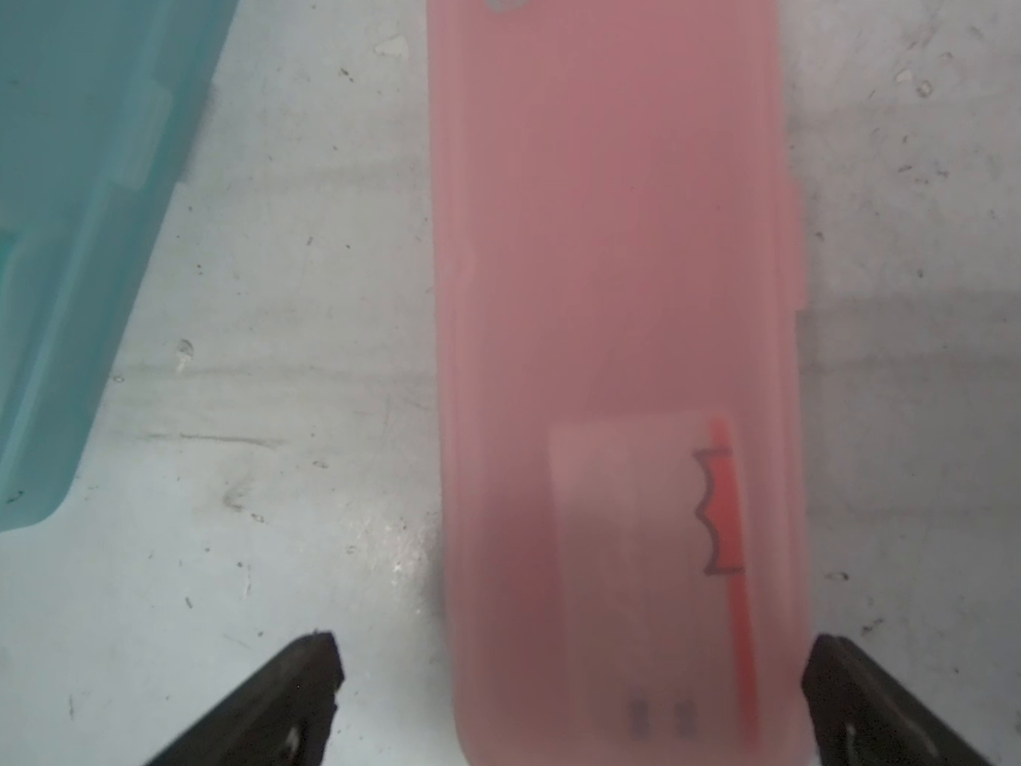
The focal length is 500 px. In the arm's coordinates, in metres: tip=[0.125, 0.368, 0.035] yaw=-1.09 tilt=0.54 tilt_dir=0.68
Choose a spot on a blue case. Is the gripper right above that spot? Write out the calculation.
Blue case: pixel (54, 45)
Going straight down, the gripper lands at: (588, 621)
Gap right in the image ≈ -0.127 m
Gap up in the image ≈ 0.127 m
Image right, in the arm's axes = (cos(yaw), sin(yaw)) = (cos(-1.09), sin(-1.09)) = (0.462, -0.887)
Image up, in the arm's axes = (-sin(yaw), cos(yaw)) = (0.887, 0.462)
Move = gap right × image right + gap up × image up = -0.127 × (0.462, -0.887) + 0.127 × (0.887, 0.462) = (0.054, 0.171) m
Target = tip + move = (0.125, 0.368) + (0.054, 0.171) = (0.179, 0.539) m
Distance to move = √(0.054² + 0.171²) = 0.179 m
Lined up (within 0.02 m)? 0.179 ≥ 0.02, so no
